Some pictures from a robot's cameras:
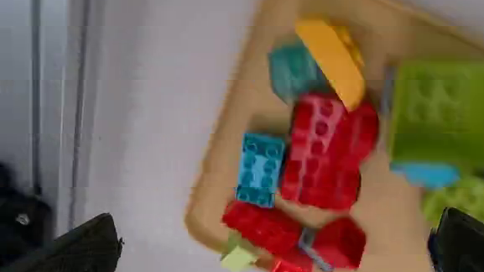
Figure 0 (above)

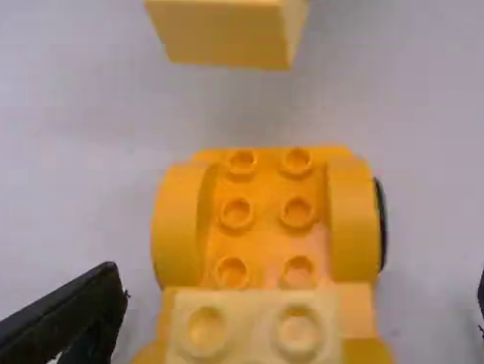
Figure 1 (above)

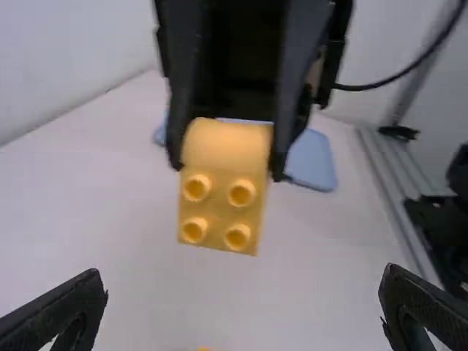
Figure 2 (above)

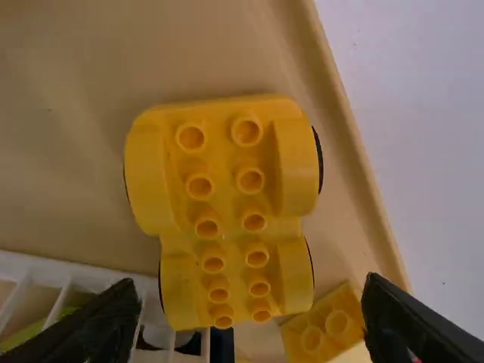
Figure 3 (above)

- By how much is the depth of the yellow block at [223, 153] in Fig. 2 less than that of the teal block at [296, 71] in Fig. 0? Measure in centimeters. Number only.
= 12.3
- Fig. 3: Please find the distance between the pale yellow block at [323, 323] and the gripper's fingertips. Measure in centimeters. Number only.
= 7.2
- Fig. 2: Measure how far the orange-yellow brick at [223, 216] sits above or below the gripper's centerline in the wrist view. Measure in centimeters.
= up 1.6
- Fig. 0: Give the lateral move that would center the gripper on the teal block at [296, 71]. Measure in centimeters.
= right 1.4
